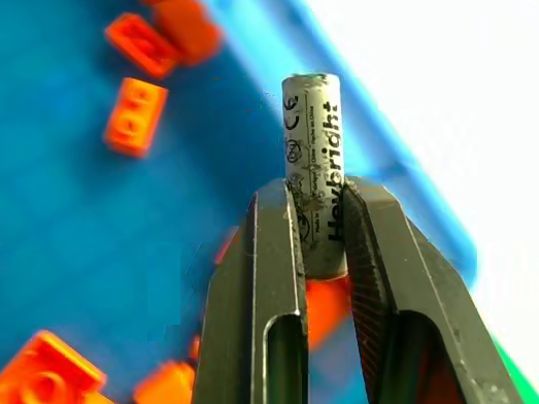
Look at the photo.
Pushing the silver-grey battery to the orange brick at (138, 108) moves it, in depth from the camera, farther
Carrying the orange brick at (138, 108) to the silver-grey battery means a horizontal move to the right in the frame.
